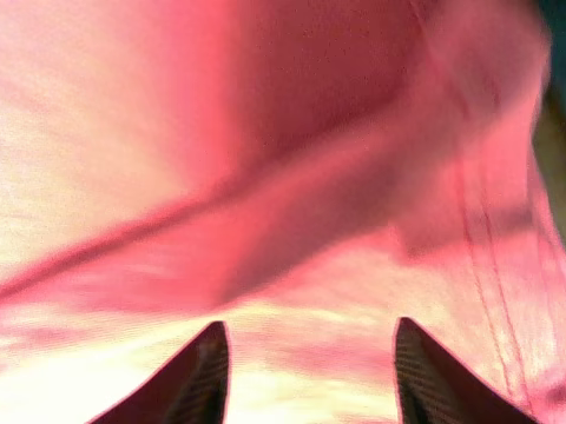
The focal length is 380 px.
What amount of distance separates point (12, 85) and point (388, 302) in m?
0.14

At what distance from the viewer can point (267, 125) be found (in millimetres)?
113

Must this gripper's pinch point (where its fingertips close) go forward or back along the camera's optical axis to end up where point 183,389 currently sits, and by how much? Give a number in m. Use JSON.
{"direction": "back", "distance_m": 0.031}

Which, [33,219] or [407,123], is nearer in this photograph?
[407,123]

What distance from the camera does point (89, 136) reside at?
4.85 inches

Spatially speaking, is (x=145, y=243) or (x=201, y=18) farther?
(x=145, y=243)

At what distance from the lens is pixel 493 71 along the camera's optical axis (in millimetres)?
98

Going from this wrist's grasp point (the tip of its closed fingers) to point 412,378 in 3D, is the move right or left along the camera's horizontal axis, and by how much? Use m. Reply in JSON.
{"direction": "right", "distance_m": 0.021}

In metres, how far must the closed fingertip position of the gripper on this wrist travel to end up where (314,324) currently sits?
0.04

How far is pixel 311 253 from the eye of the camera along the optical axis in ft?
0.41

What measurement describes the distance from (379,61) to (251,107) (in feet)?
0.12

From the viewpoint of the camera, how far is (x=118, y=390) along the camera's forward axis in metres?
0.16

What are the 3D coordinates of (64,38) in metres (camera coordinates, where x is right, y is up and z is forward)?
(-0.063, 0.050, 0.114)

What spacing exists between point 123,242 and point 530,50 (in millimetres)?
136

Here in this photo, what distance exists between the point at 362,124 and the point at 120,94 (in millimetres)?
72

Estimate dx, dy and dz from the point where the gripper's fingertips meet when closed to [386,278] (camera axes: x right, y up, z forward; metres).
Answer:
(0.028, 0.013, 0.029)

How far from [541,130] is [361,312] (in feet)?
0.26

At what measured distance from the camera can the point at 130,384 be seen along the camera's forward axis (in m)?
0.16

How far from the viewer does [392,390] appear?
0.14 meters

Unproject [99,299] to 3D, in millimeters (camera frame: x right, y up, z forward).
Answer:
(-67, -32, 144)

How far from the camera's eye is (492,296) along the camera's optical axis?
12.0cm

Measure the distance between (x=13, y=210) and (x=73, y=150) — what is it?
34 millimetres

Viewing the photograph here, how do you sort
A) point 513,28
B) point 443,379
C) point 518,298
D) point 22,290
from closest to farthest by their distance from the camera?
point 443,379, point 513,28, point 518,298, point 22,290

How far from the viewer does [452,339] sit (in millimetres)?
128

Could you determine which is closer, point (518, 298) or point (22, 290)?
point (518, 298)

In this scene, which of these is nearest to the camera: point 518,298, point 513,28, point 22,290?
point 513,28

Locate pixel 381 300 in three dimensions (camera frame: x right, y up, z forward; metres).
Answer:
(0.033, -0.030, 0.127)
